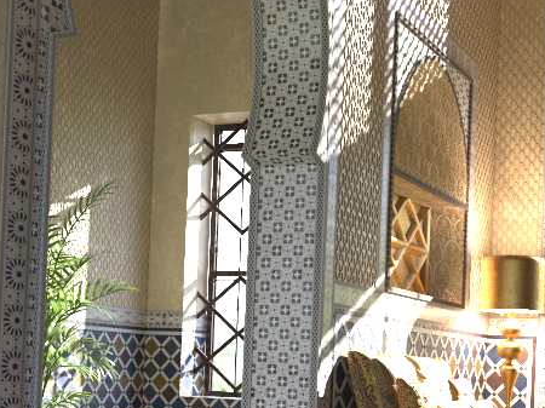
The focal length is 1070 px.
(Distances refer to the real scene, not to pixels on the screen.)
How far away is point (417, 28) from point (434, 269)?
2694mm

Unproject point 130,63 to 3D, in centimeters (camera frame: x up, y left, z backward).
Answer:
(191, 196, -1549)

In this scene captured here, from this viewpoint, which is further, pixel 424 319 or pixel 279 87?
pixel 424 319

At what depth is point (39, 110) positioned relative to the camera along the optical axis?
5.83 m

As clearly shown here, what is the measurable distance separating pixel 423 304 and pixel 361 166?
208 cm

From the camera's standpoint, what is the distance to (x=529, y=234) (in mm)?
13103

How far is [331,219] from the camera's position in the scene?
905 cm

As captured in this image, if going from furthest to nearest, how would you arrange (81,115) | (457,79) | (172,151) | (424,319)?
(172,151) → (81,115) → (457,79) → (424,319)

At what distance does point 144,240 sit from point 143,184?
2.58ft

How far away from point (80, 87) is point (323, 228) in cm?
655

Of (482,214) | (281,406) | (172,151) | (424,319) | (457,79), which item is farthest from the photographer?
(172,151)

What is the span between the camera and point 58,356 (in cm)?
1244

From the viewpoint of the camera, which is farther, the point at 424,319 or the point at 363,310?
the point at 424,319

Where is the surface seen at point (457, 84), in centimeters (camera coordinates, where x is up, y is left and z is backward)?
(133, -207, -1218)

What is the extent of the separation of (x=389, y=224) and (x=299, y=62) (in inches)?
75.2

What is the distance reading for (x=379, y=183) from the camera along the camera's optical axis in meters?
10.0

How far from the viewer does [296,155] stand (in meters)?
8.91

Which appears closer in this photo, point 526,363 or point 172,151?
point 526,363

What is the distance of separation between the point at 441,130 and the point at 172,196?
17.0 feet

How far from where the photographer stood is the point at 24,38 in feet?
18.9

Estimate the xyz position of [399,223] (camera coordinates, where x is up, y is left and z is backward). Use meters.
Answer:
(-0.20, -1.32, -11.17)

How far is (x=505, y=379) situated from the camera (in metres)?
12.1

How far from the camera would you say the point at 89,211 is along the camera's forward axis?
1446 centimetres
